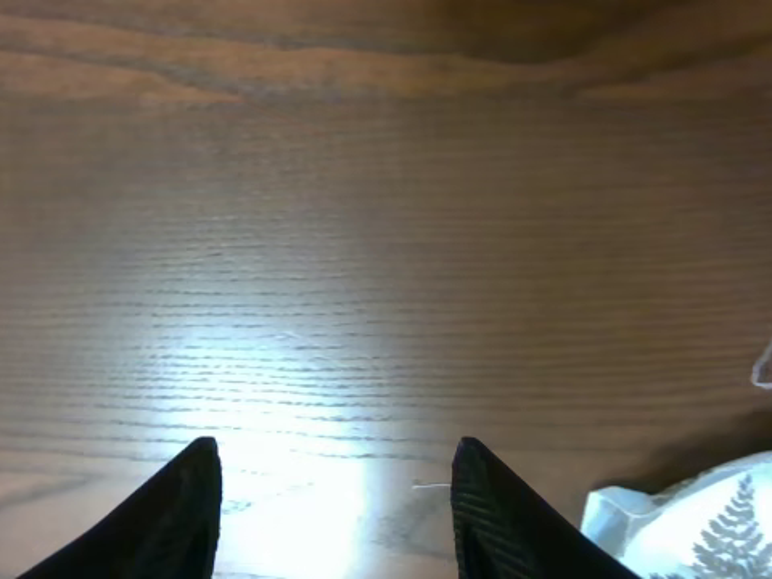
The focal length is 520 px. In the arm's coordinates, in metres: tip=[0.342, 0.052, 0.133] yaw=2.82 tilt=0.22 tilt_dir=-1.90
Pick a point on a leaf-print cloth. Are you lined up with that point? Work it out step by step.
Leaf-print cloth: at (753, 521)
Going straight down, the gripper lands at: (337, 298)
Offset right in the image ~ 0.193 m
Offset up in the image ~ -0.101 m
Image right, in the arm's axes = (cos(yaw), sin(yaw)) = (cos(2.82), sin(2.82)) = (-0.949, 0.316)
Image up, in the arm's axes = (-sin(yaw), cos(yaw)) = (-0.316, -0.949)
Move = offset right * image right + offset up * image up = 0.193 * (-0.949, 0.316) + (-0.101) * (-0.316, -0.949) = (-0.151, 0.157) m
Target = tip + move = (0.342, 0.052) + (-0.151, 0.157) = (0.191, 0.209) m
Distance to move = sqrt((-0.151)**2 + 0.157**2) = 0.218 m
Lined up (within 0.02 m)? 0.218 >= 0.02, so no
